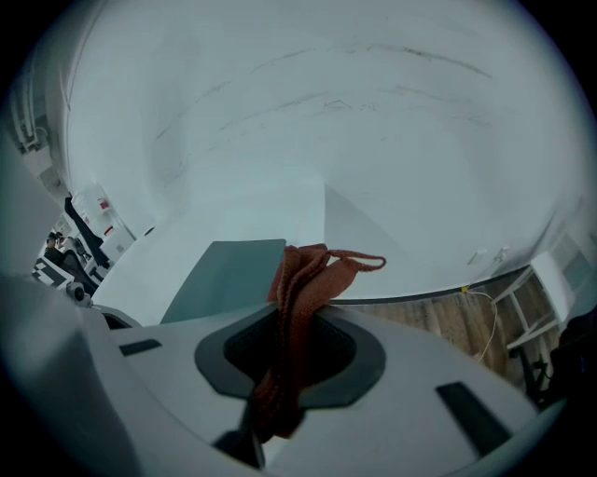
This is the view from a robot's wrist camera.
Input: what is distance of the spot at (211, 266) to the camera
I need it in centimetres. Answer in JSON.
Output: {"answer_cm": 19.4}
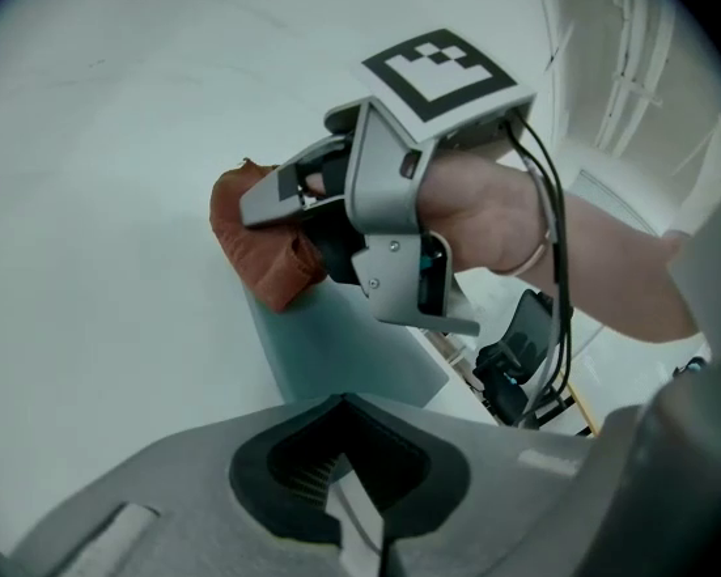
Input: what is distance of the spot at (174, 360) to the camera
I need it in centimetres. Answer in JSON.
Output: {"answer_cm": 8.1}
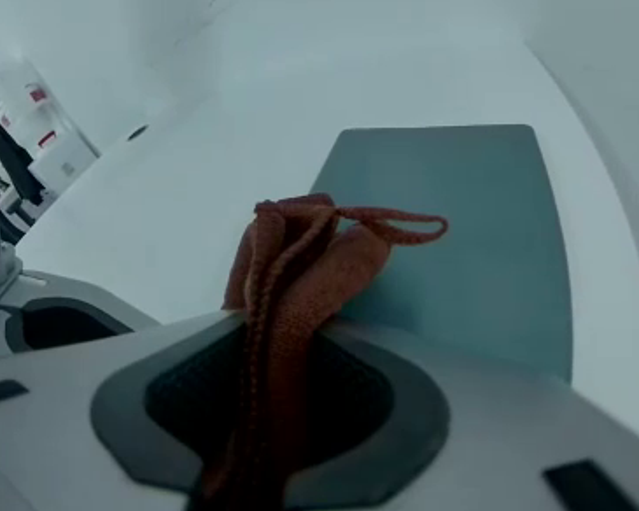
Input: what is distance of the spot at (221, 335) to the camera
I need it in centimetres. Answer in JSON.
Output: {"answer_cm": 8.5}
